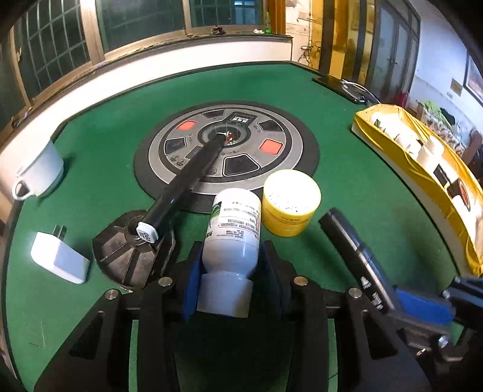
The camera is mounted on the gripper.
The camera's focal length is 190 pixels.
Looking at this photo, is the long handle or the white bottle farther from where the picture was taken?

The long handle

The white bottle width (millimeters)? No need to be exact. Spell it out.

Thirty-one millimetres

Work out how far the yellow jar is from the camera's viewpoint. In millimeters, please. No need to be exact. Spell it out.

One hundred eleven millimetres

